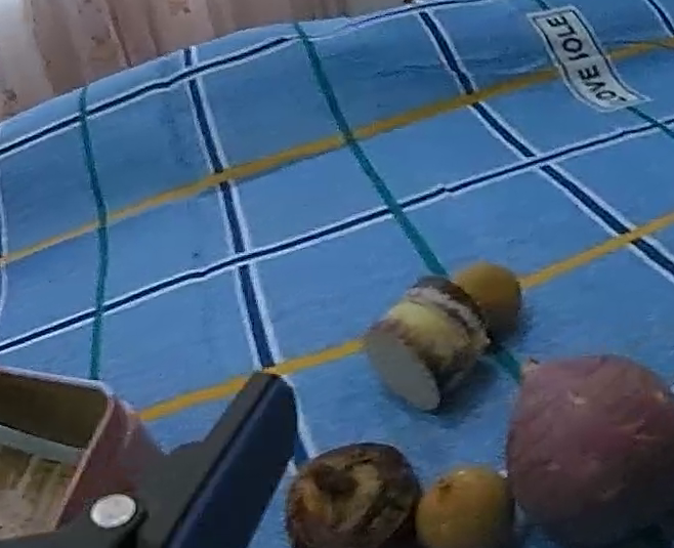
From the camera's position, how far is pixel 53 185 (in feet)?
1.20

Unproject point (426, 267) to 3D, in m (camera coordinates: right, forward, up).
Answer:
(0.037, 0.258, 0.003)

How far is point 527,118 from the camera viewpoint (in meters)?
0.34

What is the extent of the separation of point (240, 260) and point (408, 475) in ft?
0.52

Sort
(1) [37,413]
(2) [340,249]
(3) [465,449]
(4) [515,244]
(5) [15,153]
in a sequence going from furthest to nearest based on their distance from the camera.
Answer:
(5) [15,153], (2) [340,249], (4) [515,244], (1) [37,413], (3) [465,449]

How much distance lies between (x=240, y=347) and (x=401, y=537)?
0.375ft

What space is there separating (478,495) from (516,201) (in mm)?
164

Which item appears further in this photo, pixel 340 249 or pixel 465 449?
pixel 340 249

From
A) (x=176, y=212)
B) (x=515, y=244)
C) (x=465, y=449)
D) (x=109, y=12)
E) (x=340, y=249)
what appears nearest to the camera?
(x=465, y=449)

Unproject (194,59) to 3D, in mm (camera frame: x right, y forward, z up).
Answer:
(-98, 384, 133)

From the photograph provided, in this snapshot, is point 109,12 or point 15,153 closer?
point 15,153

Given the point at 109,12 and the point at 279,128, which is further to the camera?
the point at 109,12

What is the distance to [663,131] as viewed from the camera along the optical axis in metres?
0.29

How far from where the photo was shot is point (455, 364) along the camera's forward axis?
0.624ft

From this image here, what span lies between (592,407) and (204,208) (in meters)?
0.26

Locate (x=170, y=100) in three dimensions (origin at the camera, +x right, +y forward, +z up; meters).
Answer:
(-0.108, 0.373, 0.103)

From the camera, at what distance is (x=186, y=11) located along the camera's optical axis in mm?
1606

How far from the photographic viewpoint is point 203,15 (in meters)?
1.67

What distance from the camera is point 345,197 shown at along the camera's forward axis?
0.32 m

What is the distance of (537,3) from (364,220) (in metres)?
0.20

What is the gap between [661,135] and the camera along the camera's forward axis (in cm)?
29.3

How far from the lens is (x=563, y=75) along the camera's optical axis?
0.35 meters

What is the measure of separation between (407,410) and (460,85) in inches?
8.94
